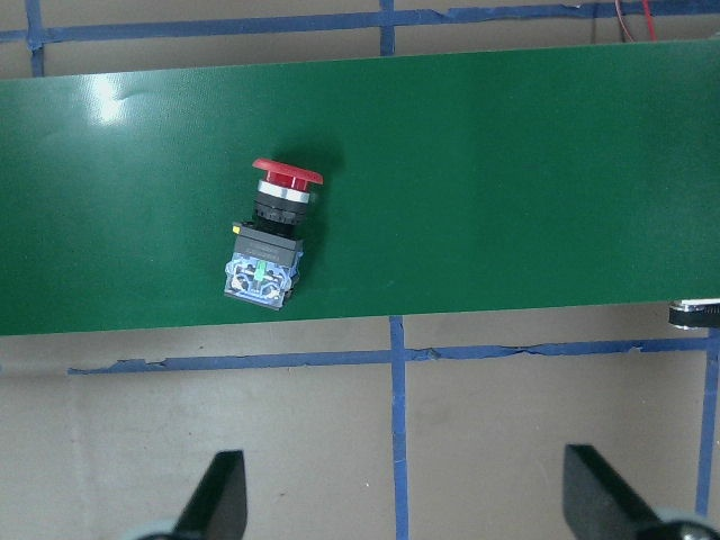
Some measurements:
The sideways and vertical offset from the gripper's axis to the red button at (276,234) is 6 cm left and 6 cm up.
